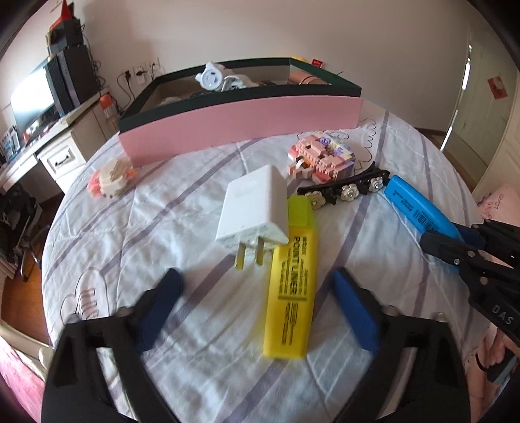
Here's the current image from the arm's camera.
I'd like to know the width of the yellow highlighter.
Around 24 mm, I'd say.

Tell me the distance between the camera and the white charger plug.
It's about 104 mm away.

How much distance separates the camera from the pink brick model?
About 148 mm from the camera.

